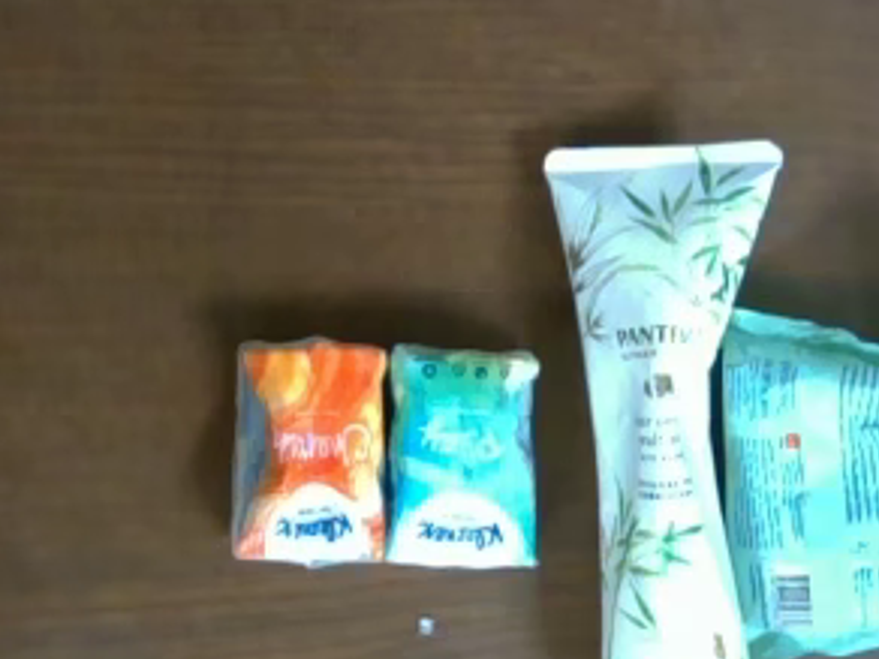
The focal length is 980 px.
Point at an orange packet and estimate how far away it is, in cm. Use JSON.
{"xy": [311, 519], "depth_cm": 33.0}
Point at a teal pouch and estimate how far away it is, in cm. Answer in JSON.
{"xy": [847, 579], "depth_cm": 33.2}
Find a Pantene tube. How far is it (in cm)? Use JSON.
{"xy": [660, 203], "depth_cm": 32.2}
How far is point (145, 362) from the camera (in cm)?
35.4
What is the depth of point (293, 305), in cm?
35.5
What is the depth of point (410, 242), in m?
0.356
